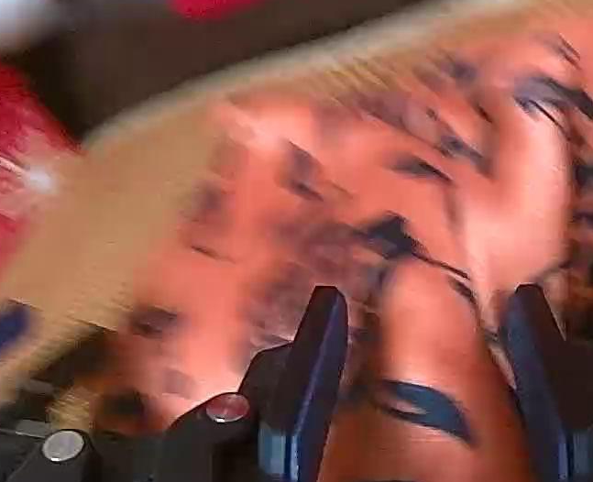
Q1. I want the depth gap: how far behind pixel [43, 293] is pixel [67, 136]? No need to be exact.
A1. approximately 301 millimeters

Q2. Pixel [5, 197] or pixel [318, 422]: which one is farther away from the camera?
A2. pixel [5, 197]

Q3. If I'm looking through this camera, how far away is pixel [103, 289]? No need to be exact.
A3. approximately 340 millimeters

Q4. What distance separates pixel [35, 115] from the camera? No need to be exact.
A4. approximately 669 millimeters

